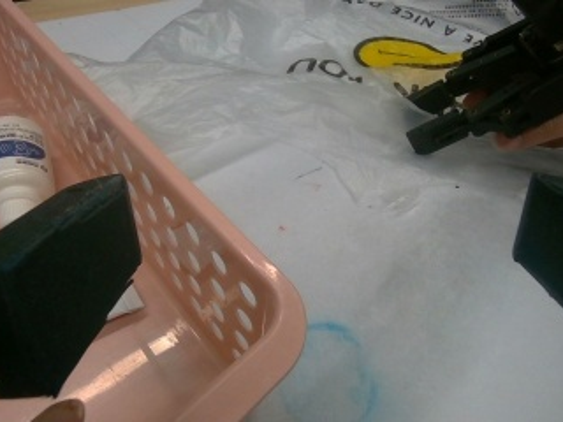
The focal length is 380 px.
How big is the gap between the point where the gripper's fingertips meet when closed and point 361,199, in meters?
0.147

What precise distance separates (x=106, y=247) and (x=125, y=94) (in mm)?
261

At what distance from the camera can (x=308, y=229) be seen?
0.750 ft

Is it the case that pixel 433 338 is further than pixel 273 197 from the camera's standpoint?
No

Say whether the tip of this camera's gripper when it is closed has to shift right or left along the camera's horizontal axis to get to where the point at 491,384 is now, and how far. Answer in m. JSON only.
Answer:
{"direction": "right", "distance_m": 0.088}

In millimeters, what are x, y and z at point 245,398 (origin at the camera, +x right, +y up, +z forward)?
(-8, -42, 87)

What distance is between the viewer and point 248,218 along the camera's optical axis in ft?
0.755

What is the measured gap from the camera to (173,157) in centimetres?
25.9

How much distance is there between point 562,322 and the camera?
0.655 feet

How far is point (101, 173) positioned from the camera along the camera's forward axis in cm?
19.2

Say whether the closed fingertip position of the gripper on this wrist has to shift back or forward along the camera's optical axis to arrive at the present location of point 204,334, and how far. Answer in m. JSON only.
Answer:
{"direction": "forward", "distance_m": 0.066}

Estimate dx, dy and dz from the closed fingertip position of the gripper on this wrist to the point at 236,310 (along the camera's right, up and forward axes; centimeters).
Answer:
(-2.7, -3.8, 2.4)

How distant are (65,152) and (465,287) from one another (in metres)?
0.246

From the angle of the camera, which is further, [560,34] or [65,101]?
[560,34]

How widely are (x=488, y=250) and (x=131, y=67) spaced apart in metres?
0.307

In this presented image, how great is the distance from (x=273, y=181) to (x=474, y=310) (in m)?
0.142

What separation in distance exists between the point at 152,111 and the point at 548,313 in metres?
0.290

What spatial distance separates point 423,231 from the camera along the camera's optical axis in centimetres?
23.5

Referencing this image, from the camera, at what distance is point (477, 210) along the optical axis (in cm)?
25.1

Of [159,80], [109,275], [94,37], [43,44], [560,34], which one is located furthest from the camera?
[94,37]

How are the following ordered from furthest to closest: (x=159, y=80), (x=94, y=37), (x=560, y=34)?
(x=94, y=37), (x=159, y=80), (x=560, y=34)

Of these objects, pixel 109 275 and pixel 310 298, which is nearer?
pixel 109 275

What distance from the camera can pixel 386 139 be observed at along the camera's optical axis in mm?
290

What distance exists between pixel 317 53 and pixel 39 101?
0.786 feet

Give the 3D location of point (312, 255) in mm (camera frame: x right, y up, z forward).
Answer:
(18, -25, 216)

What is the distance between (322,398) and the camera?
6.53 inches

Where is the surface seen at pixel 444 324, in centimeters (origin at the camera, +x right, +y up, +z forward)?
(8.5, -5.9, 19.4)
